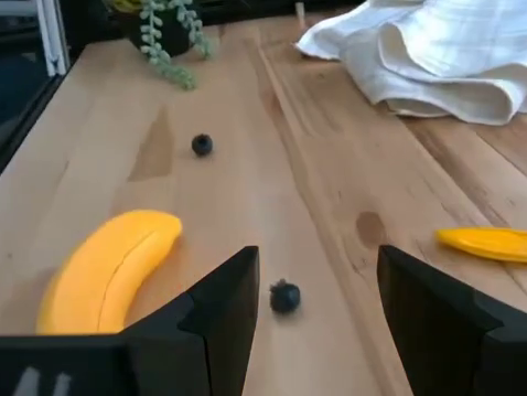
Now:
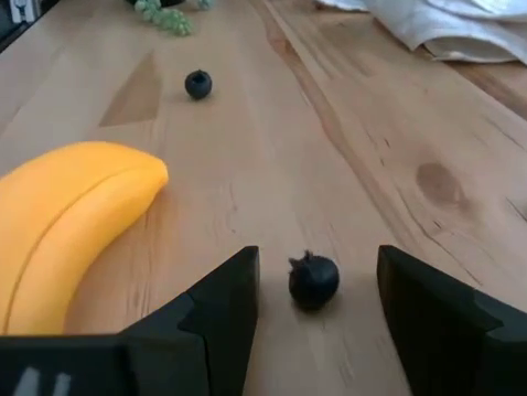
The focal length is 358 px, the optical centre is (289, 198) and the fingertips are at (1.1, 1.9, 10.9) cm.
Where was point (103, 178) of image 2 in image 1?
[140, 239]
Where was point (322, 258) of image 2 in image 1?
[291, 285]
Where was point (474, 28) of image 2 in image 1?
[419, 90]
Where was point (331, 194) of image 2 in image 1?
[295, 239]
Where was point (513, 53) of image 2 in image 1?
[449, 111]
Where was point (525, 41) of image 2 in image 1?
[459, 99]
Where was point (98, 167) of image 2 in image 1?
[136, 230]
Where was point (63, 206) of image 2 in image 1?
[119, 260]
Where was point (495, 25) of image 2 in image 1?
[437, 87]
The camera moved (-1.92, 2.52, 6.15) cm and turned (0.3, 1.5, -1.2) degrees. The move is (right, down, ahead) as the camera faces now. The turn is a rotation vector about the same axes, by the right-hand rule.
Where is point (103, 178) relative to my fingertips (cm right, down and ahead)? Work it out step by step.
Match in image 1: (140, 239)
Lens distortion: small
With the camera's turn undone = (140, 239) rotated by (-0.3, -1.5, 1.2) degrees = (128, 238)
Shift in y = 238 - 178 = 60 px
Pixels from centre = 238 - 198 = 40 px
Depth = (focal length * move down - pixels from centre * move ahead) / shift = (358 * 2.52 - 40 * 6.15) / 60 = (902.16 - 246) / 60 = 656.16 / 60 = 10.9 cm
Right of the camera = (x - centre x) * depth / focal length = (103 - 289) * 10.9 / 358 = -5.7 cm
Down from the camera = (y - centre y) * depth / focal length = (178 - 198) * 10.9 / 358 = -0.6 cm
Offset = (right, down, depth) - fingertips = (-5.7, -0.6, 10.9) - (1.1, 1.9, 10.9) = (-6.8, -2.5, 0.0) cm
Between the fingers? no
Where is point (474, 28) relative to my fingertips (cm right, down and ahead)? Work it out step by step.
Match in image 1: (419, 90)
Lens distortion: small
With the camera's turn undone = (419, 90) rotated by (-0.3, -1.5, 1.2) degrees = (410, 96)
Shift in y = 96 - 28 = 68 px
Pixels from centre = 96 - 198 = -102 px
Depth = (focal length * move down - pixels from centre * move ahead) / shift = (358 * 2.52 - (-102) * 6.15) / 68 = (902.16 - (-627.3)) / 68 = 1529.46 / 68 = 22.5 cm
Right of the camera ~ 11.8 cm
Down from the camera ~ -10.8 cm
Offset = (right, down, depth) - fingertips = (11.8, -10.8, 22.5) - (1.1, 1.9, 10.9) = (10.7, -12.7, 11.6) cm
Between the fingers? no
